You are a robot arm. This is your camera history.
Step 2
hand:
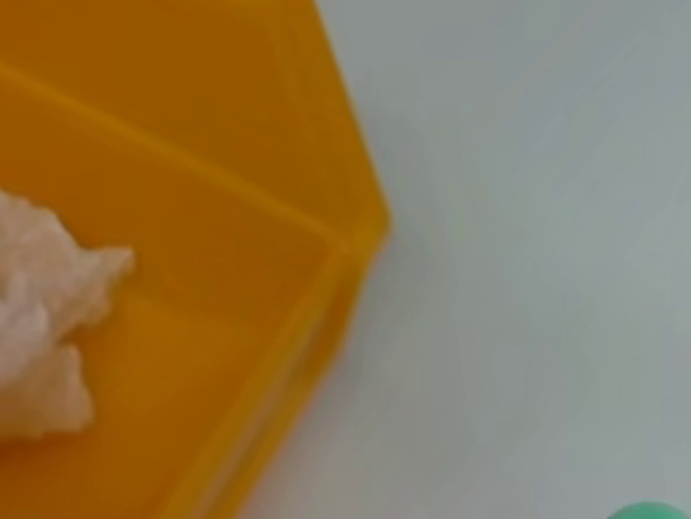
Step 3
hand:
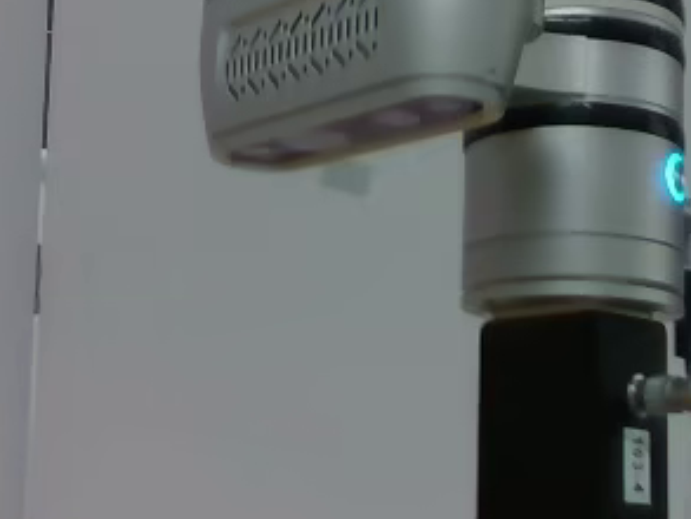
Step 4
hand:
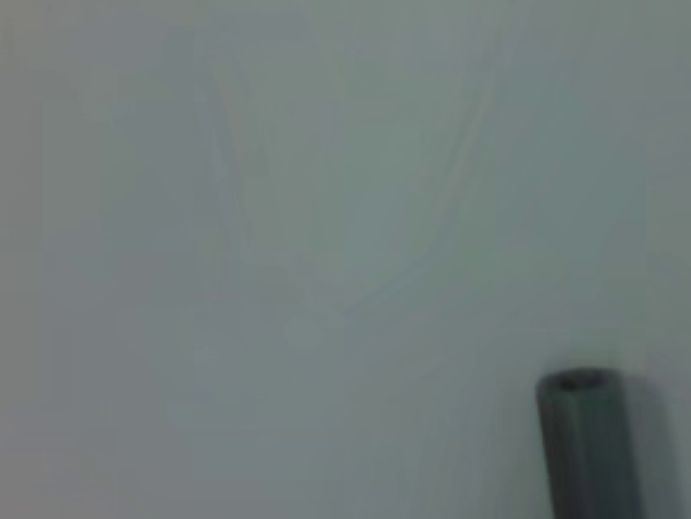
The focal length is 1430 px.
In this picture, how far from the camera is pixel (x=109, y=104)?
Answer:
21.2 centimetres
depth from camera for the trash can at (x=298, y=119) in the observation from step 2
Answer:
32.0 centimetres
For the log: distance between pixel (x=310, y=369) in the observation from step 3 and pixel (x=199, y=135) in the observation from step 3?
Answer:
15.8 centimetres
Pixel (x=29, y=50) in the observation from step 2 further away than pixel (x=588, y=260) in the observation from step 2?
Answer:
no
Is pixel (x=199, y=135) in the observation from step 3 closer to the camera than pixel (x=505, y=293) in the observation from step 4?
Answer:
no
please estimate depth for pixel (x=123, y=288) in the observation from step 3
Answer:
88.8 centimetres
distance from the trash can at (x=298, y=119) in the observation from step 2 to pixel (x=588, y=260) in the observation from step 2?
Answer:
14.3 centimetres
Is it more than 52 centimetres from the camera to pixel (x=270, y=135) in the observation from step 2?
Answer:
no
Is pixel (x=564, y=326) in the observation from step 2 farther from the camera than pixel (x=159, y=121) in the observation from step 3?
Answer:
no
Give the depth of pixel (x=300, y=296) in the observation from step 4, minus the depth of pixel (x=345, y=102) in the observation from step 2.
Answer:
-10.8 centimetres
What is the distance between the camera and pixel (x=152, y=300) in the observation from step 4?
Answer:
21.7 centimetres
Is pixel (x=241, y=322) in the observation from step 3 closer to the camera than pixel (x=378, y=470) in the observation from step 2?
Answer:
no
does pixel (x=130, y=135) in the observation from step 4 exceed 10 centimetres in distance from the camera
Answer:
yes
